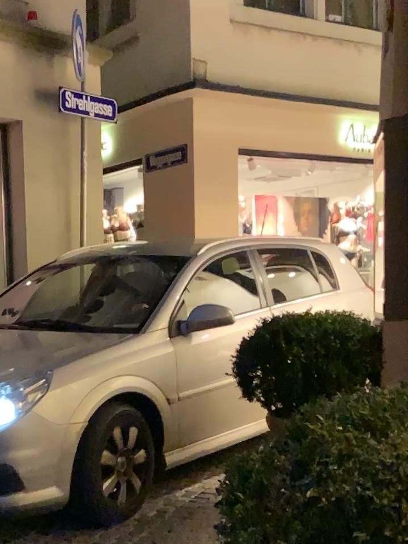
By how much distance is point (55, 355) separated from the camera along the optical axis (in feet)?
14.7

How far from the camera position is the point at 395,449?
55.2 inches

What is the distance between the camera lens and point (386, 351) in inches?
180

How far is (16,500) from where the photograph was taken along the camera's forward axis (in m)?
4.05

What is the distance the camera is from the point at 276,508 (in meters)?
1.55

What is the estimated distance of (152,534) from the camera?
13.8 ft

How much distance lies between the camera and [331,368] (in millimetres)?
4361
